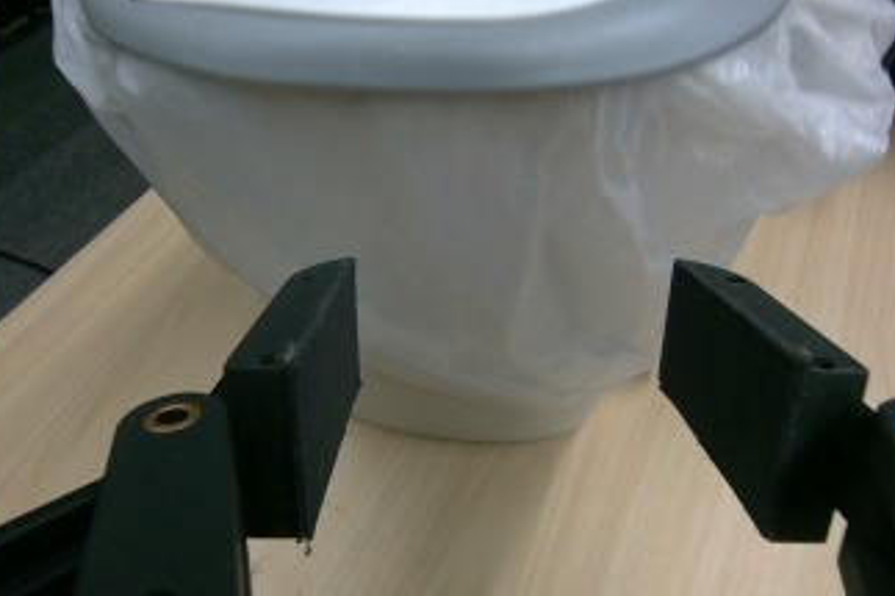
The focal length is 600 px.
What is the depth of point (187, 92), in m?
0.150
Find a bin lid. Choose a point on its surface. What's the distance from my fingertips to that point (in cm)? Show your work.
Where the fingertips would meet: at (511, 303), depth: about 11.4 cm
Bin lid: at (375, 9), depth: about 14.0 cm
Forward = object depth - fingertip depth = 14.0 - 11.4 = 2.6 cm
Right of the fingertips: about -2.9 cm
Down from the fingertips: about -6.7 cm
Distance = sqrt(forward^2 + right^2 + down^2) = sqrt(2.6^2 + (-2.9)^2 + (-6.7)^2) = 7.7 cm
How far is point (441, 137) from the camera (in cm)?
14.9
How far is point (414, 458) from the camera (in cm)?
33.0
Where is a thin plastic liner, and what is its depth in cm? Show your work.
Position in the image: (514, 203)
Edge pixels: (162, 195), (874, 163)
Size in the image = sqrt((874 - 162)^2 + (195 - 163)^2) = 713 px
Physical size: about 20.5 cm
Depth = focal length * physical size / size in the image = 600 * 20.5 / 713 = 17.3 cm
